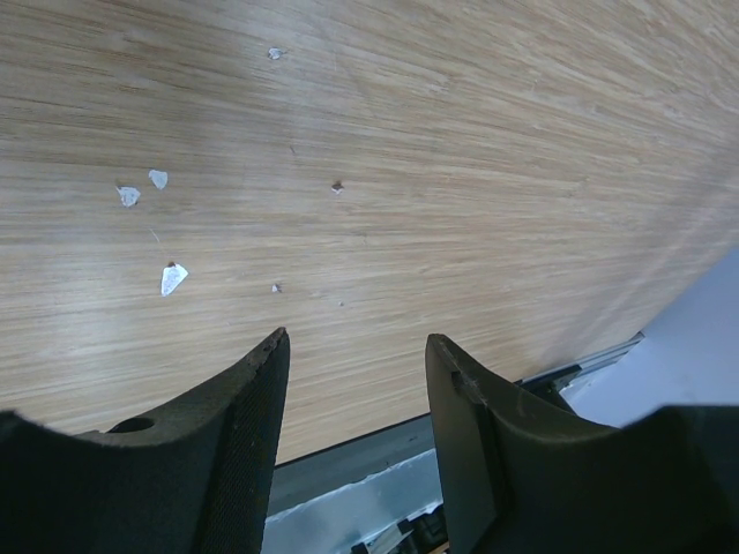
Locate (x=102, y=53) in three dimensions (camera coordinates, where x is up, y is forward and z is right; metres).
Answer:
(0.054, 0.108, -0.065)

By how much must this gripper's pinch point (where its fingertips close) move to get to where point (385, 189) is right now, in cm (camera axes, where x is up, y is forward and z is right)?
(5.6, 4.3, 0.9)

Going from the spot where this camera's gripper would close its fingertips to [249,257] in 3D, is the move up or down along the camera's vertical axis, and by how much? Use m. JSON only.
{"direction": "up", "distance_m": 0.027}

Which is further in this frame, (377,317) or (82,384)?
(377,317)

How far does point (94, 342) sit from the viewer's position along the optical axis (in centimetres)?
17.3

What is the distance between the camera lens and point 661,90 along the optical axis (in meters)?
0.244

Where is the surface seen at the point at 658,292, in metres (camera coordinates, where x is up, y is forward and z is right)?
(-0.017, 0.604, 0.387)

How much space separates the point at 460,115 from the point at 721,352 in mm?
760

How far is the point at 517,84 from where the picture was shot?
187 millimetres

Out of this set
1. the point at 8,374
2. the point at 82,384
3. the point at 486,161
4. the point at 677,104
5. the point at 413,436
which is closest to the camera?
the point at 8,374

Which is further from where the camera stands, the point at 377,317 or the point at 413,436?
the point at 413,436

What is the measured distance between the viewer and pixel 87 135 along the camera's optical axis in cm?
12.0

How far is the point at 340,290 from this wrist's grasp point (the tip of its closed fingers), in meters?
0.083

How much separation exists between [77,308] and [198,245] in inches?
1.84

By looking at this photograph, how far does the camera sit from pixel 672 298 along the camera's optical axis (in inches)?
27.08

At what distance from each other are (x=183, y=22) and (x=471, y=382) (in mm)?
111

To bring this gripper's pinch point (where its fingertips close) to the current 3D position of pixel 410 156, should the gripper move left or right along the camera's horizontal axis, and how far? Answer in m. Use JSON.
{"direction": "right", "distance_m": 0.020}

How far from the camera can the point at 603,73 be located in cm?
20.8

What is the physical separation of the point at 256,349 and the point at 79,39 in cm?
8.6

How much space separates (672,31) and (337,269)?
0.638 ft

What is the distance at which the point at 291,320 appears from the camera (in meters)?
0.228

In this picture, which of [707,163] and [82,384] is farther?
[707,163]

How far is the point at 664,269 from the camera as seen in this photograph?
53.0cm

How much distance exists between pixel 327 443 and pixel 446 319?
0.159m

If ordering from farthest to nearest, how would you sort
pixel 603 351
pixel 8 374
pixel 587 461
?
pixel 603 351 > pixel 8 374 > pixel 587 461

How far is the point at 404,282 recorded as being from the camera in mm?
256

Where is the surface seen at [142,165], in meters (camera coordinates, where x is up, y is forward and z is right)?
(0.034, 0.133, -0.067)
